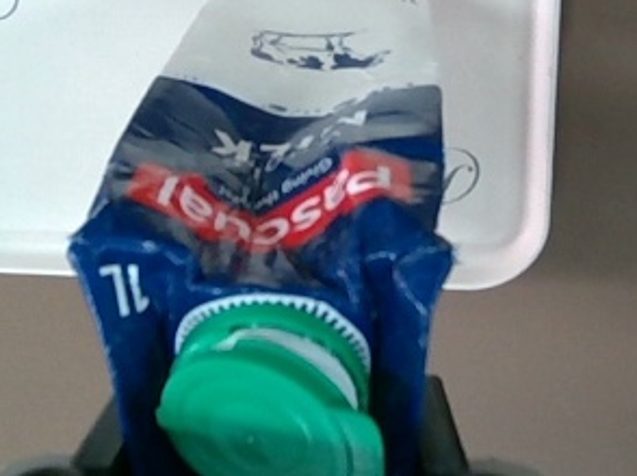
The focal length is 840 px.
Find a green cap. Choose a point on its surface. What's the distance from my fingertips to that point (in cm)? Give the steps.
Where the fingertips would meet: at (288, 422), depth ~ 16.4 cm
Green cap: at (263, 401), depth ~ 11.8 cm
Ahead = object depth - fingertip depth = 11.8 - 16.4 = -4.6 cm
Right of the fingertips ~ 0.0 cm
Down from the fingertips ~ -2.0 cm
Total distance = sqrt(ahead**2 + right**2 + down**2) = sqrt((-4.6)**2 + 0.0**2 + (-2.0)**2) = 5.0 cm
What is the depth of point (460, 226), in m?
0.369
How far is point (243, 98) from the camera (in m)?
0.168
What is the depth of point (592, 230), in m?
0.364
